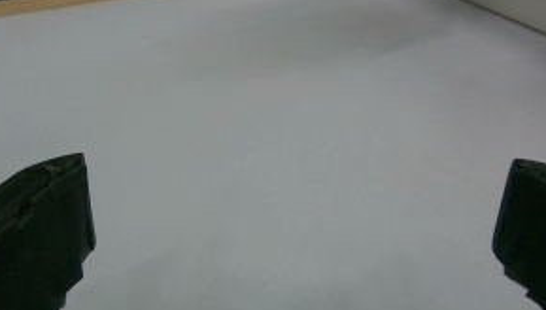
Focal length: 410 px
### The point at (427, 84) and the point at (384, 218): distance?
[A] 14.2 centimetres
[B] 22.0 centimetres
A

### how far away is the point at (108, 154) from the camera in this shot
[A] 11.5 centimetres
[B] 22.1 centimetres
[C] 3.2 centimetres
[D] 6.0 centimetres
B

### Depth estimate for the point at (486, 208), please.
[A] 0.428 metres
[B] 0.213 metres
B

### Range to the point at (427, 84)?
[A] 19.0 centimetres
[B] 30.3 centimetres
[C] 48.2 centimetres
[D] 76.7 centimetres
B

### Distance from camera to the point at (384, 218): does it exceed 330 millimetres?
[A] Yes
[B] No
B

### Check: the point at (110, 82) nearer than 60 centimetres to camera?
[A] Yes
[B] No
A

